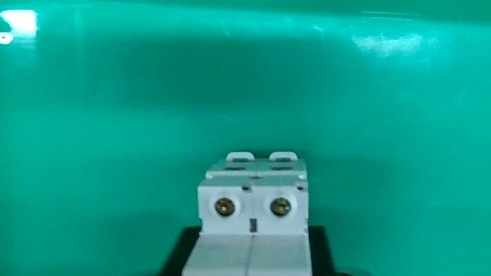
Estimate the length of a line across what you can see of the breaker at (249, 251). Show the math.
Real size ≈ 3.5 cm
Endpoints: (191, 253), (309, 250)
Size in the image = √((309 − 191)² + (253 − 250)²) = 118 px
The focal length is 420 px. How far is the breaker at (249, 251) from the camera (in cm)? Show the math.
Depth = focal length × real size ÷ size in the image = 420 × 3.5 ÷ 118 = 12.5 cm
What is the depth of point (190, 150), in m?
0.178
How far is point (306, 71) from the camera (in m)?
0.172
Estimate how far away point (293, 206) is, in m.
0.134
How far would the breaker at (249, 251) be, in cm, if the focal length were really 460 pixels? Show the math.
Depth = focal length × real size ÷ size in the image = 460 × 3.5 ÷ 118 = 13.6 cm
